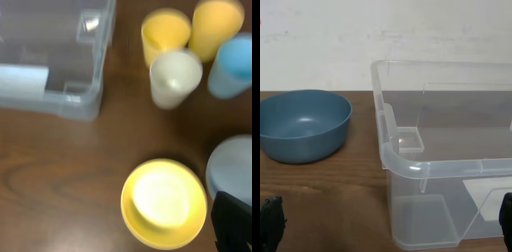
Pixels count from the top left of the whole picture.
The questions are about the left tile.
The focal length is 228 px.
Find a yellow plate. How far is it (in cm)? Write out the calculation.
Position in the image: (164, 203)
Edges: (120, 204), (207, 204)
Span in the image = 207 − 120 = 87 px
True span ≈ 12.4 cm
Depth = focal length × true span / span in the image = 228 × 12.4 / 87 = 32.5 cm
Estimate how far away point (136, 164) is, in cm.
38.5
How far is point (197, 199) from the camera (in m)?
0.339
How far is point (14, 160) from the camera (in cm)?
41.5
